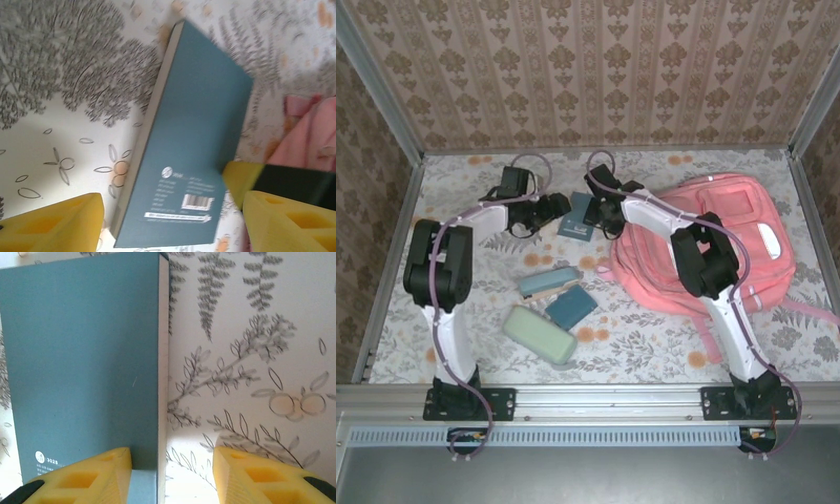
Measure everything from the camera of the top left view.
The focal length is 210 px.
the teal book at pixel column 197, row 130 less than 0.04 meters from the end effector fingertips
No
